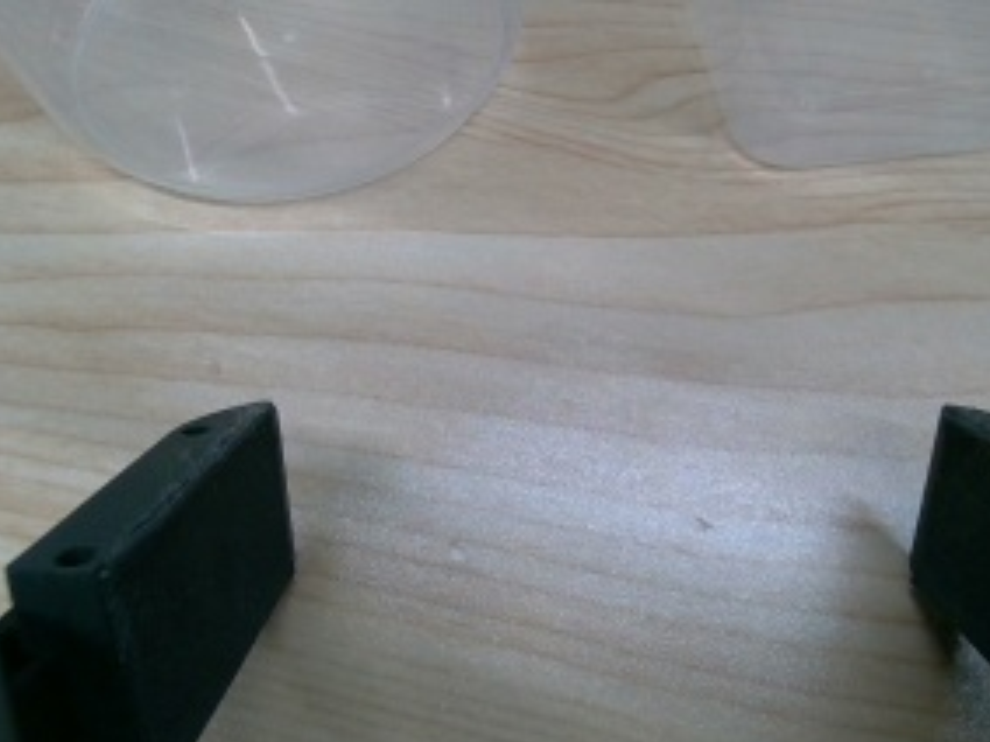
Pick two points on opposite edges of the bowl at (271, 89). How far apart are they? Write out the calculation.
True size ≈ 8.4 cm
Edge pixels: (36, 101), (488, 101)
Size in the image = 488 − 36 = 452 px
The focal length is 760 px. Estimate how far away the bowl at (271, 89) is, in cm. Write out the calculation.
Depth = focal length × true size ÷ size in the image = 760 × 8.4 ÷ 452 = 14.1 cm
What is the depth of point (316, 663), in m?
0.095
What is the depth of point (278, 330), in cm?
11.7
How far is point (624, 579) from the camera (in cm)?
10.0
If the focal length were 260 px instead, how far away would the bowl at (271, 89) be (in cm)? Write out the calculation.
Depth = focal length × true size ÷ size in the image = 260 × 8.4 ÷ 452 = 4.8 cm
